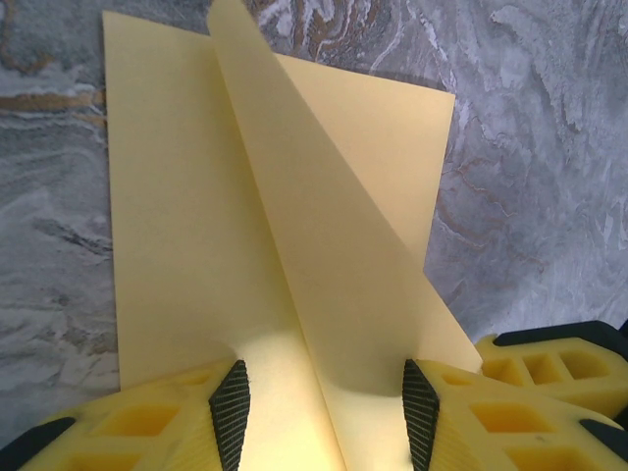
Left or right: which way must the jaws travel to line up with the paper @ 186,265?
Left
